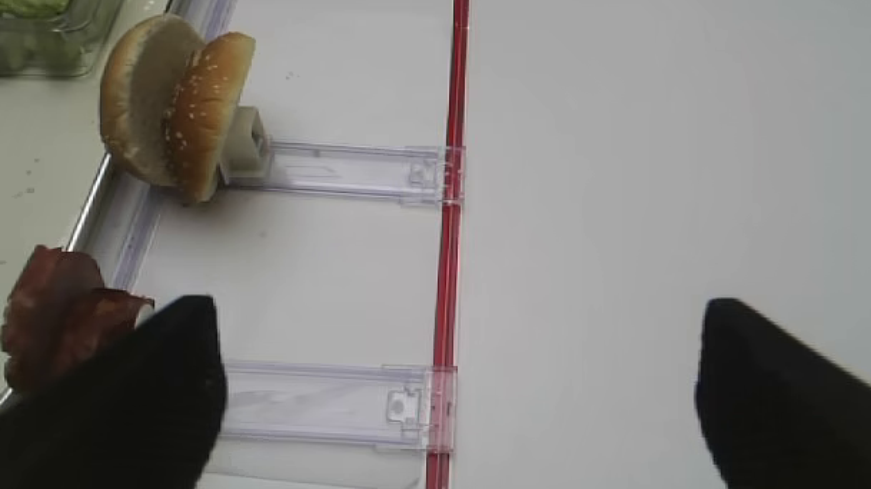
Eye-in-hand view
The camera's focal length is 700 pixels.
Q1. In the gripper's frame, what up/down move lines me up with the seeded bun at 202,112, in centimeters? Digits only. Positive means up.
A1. -2.6

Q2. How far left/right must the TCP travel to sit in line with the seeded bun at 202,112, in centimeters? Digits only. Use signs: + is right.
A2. -11.9

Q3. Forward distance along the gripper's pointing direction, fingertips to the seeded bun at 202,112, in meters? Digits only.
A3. 0.214

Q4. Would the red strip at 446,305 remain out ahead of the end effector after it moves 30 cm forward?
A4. no

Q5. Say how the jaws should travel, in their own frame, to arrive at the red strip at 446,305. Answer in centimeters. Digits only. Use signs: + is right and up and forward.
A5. (-0.6, -13.1, 21.1)

